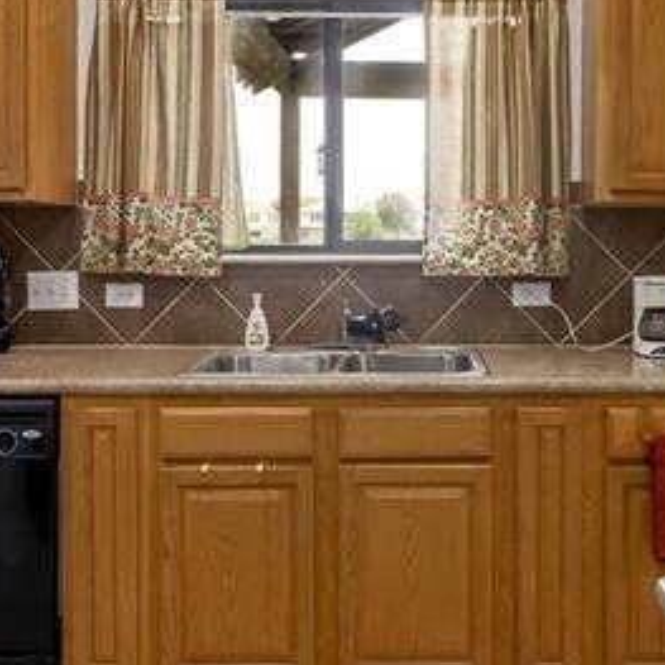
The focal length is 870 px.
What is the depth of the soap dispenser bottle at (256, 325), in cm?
291.4
